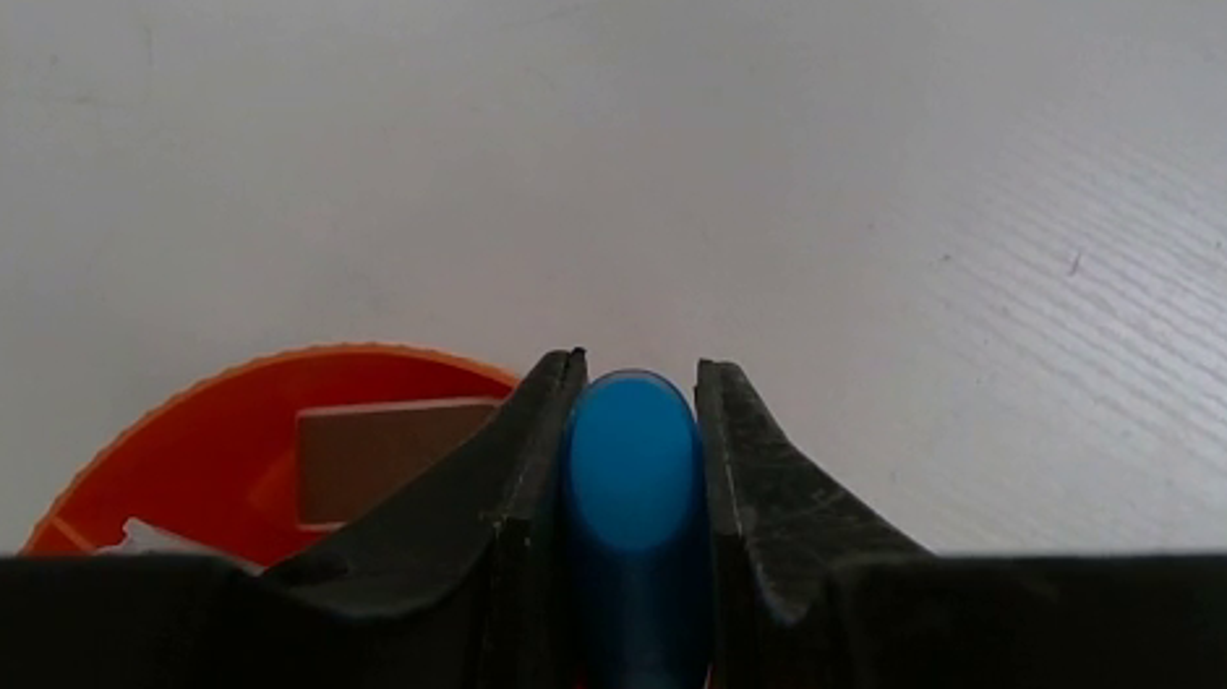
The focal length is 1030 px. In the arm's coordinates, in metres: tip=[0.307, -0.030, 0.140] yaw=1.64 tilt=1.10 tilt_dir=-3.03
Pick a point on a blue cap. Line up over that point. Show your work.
Blue cap: at (638, 528)
Where the gripper would land: (704, 426)
Error right in the picture ≈ 0.004 m
Error up in the picture ≈ -0.019 m
Picture right, in the arm's axes = (cos(yaw), sin(yaw)) = (cos(1.64), sin(1.64)) = (-0.069, 0.998)
Picture up, in the arm's axes = (-sin(yaw), cos(yaw)) = (-0.998, -0.069)
Move = error right · picture right + error up · picture up = 0.004 · (-0.069, 0.998) + (-0.019) · (-0.998, -0.069) = (0.019, 0.005) m
Target = tip + move = (0.307, -0.030) + (0.019, 0.005) = (0.326, -0.025) m
Length of the move = √(0.019² + 0.005²) = 0.01965 m
Lined up to begin with (within 0.02 m)? 0.01965 < 0.02, so yes
